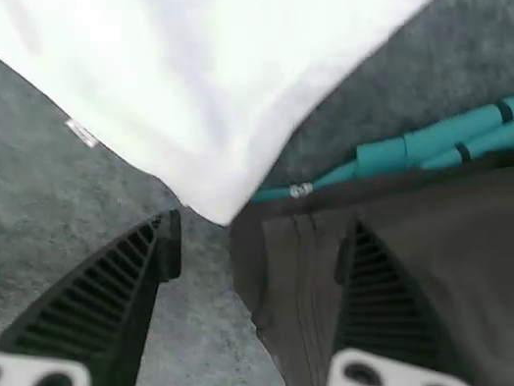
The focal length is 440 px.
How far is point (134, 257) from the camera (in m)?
0.110
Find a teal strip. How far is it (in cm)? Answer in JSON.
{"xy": [436, 146], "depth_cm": 19.6}
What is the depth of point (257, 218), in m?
0.191
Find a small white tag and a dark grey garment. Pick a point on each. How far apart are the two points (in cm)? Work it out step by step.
Small white tag: pixel (83, 133), depth ≈ 19.9 cm
Dark grey garment: pixel (396, 211), depth ≈ 18.2 cm
Offset in the image plane ≈ 13.7 cm
Depth offset = 19.9 - 18.2 = 1.7 cm
Straight-line distance = sqrt(offset in the image plane^2 + depth offset^2) = sqrt(13.7^2 + 1.7^2) = 13.8 cm
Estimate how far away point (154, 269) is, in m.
0.113
